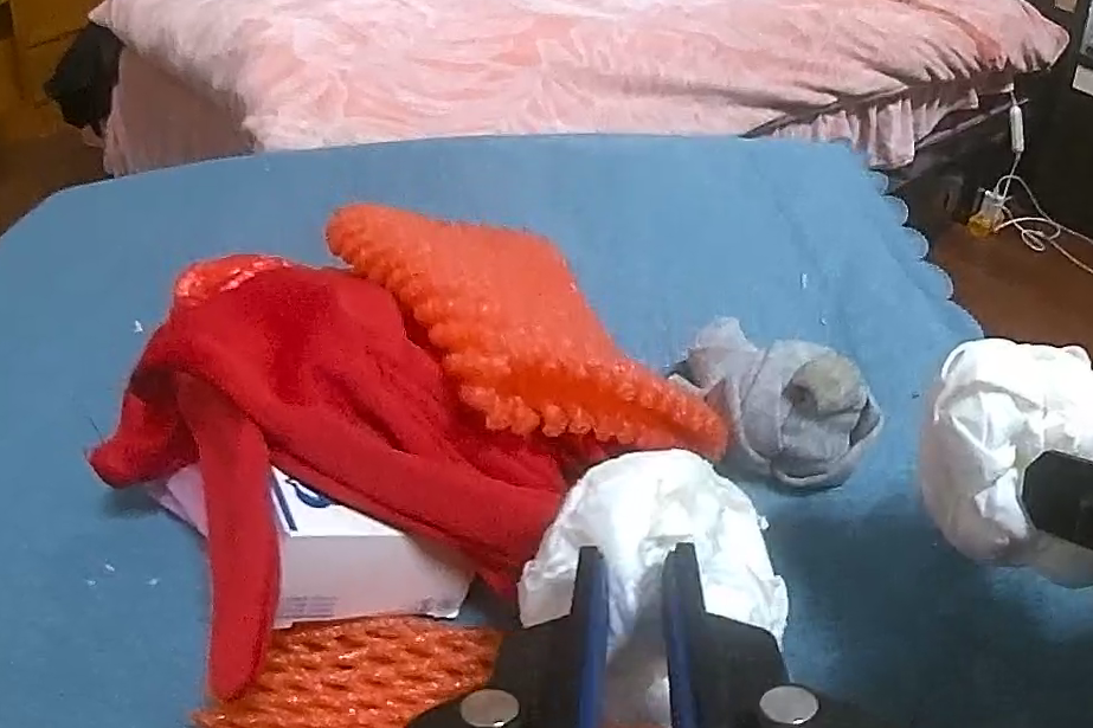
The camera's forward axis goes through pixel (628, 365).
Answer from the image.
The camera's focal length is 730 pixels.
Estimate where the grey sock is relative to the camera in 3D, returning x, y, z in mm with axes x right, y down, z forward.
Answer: (52, 10, 219)
